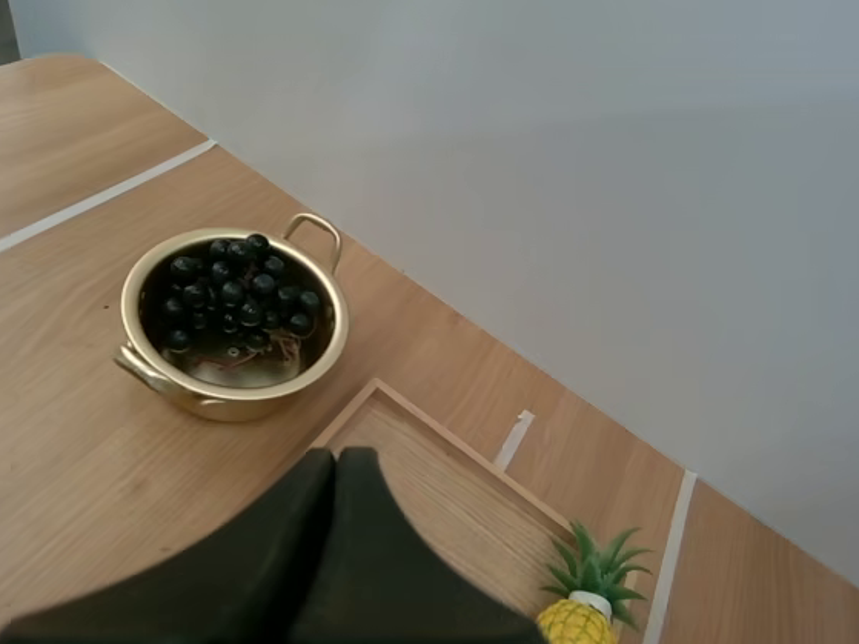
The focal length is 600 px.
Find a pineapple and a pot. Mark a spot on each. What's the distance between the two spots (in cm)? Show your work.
Pineapple: at (577, 623), depth ≈ 38.1 cm
Pot: at (238, 395), depth ≈ 40.1 cm
Gap across the image ≈ 26.5 cm
Depth gap = 40.1 − 38.1 = 2.0 cm
Distance = √(gap across the image² + depth gap²) = √(26.5² + 2.0²) = 26.6 cm
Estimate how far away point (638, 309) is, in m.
0.51
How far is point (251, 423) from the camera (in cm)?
46.7
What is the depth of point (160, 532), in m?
0.40
